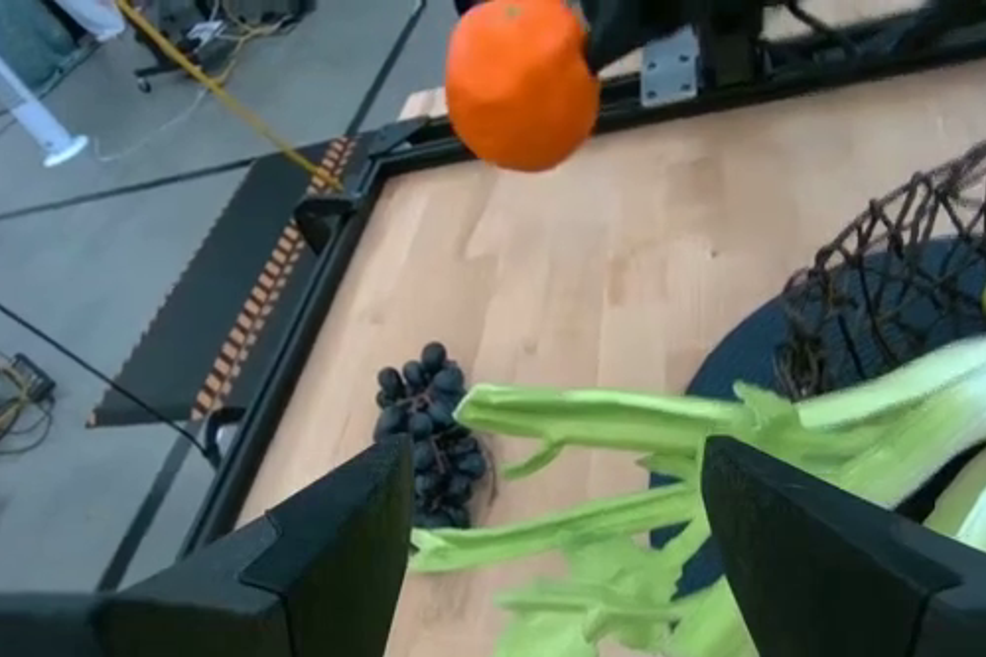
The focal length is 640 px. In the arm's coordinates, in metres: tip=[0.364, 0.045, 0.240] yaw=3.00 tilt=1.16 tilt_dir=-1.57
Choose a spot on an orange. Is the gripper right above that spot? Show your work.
Orange: pixel (523, 83)
Where the gripper would land: below the image
Gap right in the image ≈ -0.005 m
Gap up in the image ≈ 0.206 m
Image right, in the arm's axes = (cos(yaw), sin(yaw)) = (cos(3.00), sin(3.00)) = (-0.990, 0.141)
Image up, in the arm's axes = (-sin(yaw), cos(yaw)) = (-0.141, -0.990)
Move = gap right × image right + gap up × image up = -0.005 × (-0.990, 0.141) + 0.206 × (-0.141, -0.990) = (-0.024, -0.205) m
New position = tip + move = (0.364, 0.045) + (-0.024, -0.205) = (0.340, -0.160) m
Length of the move = √((-0.024)² + (-0.205)²) = 0.206 m
Lined up (within 0.02 m)? 0.206 ≥ 0.02, so no
